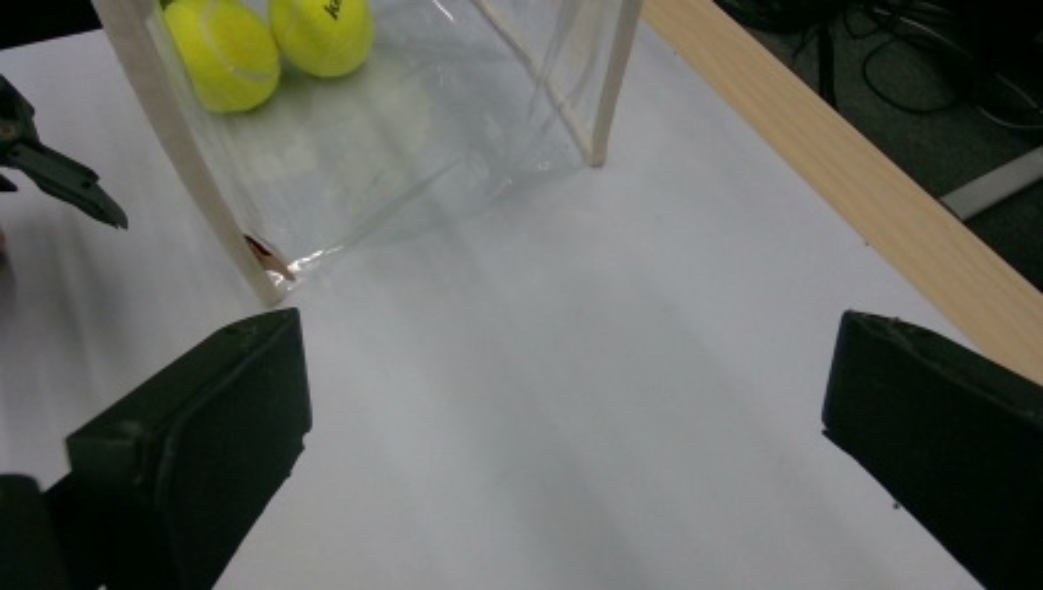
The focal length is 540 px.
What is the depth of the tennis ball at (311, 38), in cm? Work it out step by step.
Real size ≈ 6.0 cm
Edges: (276, 38), (372, 38)
Size in pixels = 372 - 276 = 96 px
Depth = focal length × real size / size in pixels = 540 × 6.0 / 96 = 33.8 cm
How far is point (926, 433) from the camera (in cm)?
7.2
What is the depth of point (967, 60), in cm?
140.8
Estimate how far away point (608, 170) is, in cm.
35.3
